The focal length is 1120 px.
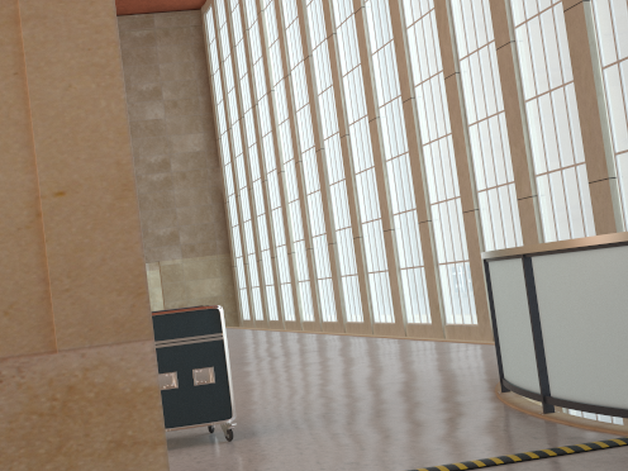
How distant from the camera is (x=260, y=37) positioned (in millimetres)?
48683

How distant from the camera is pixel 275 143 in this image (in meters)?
48.2

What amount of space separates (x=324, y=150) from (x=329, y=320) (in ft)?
22.2

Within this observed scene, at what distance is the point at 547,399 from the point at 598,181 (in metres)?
11.6

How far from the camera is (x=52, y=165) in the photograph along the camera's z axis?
6.22 meters

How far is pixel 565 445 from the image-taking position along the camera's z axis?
10000 mm

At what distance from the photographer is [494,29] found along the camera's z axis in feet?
86.1

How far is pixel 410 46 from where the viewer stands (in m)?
31.9

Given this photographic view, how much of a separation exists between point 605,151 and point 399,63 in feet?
36.9

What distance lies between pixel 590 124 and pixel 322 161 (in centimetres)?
1951

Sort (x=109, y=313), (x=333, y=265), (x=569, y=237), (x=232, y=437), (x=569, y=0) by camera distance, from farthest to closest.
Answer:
(x=333, y=265) → (x=569, y=237) → (x=569, y=0) → (x=232, y=437) → (x=109, y=313)

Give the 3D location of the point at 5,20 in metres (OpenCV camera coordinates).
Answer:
(-1.75, -1.22, 6.24)

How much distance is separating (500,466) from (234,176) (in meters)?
48.8

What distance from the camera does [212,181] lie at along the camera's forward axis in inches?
2410

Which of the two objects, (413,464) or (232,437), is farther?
(232,437)

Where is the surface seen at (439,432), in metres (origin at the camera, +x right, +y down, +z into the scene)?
(1.26, 1.99, 11.55)

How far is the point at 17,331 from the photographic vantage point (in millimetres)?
6138

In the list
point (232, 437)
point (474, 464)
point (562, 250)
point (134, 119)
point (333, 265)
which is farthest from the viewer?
point (134, 119)

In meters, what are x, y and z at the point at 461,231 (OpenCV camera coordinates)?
(3.84, -0.12, 29.91)

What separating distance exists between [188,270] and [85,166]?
5459 centimetres

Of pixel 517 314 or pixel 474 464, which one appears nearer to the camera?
pixel 474 464

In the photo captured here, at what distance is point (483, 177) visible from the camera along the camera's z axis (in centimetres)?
2821

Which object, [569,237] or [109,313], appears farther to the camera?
[569,237]
